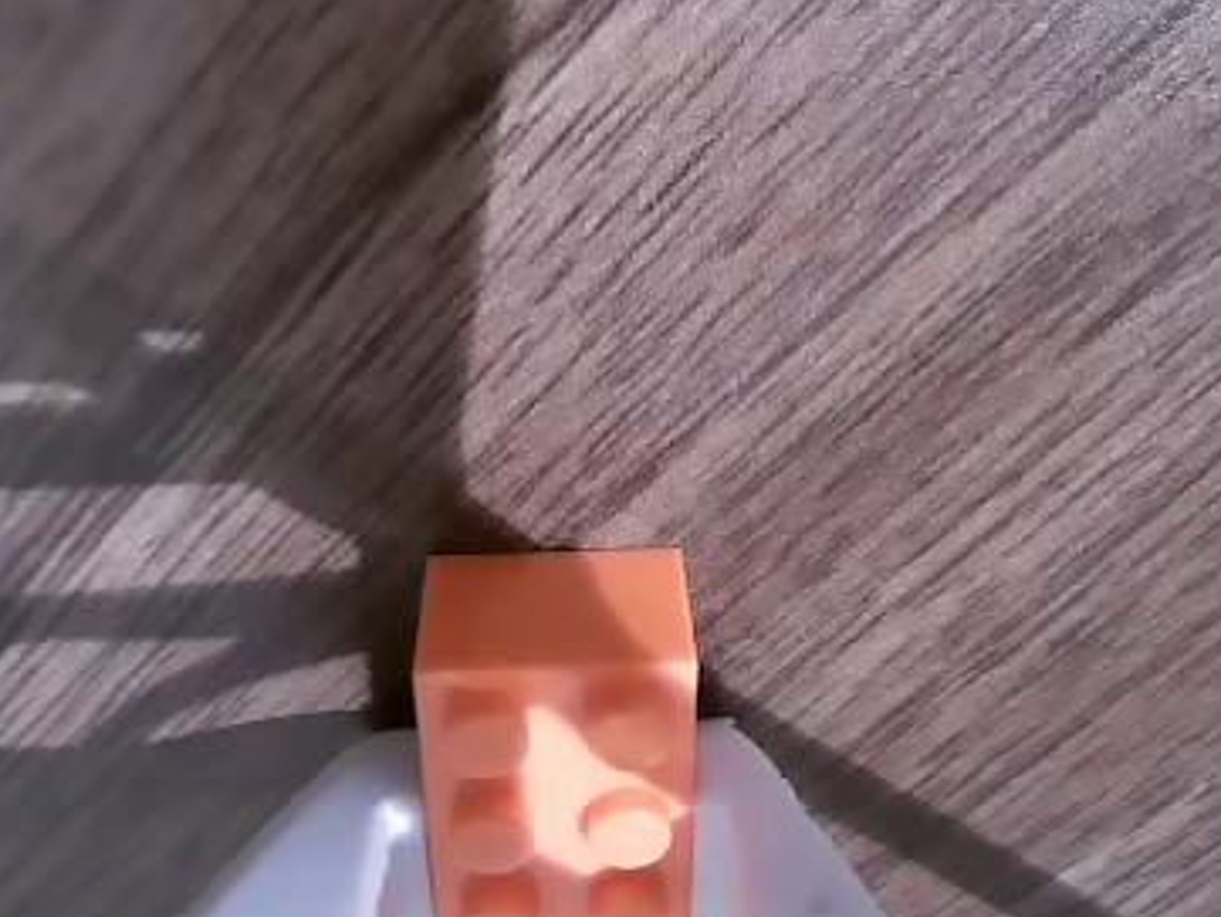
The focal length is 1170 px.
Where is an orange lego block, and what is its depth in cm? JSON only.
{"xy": [559, 654], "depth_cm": 7.6}
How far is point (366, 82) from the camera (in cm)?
6.7
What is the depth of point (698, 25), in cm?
6.6
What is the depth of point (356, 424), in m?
0.078
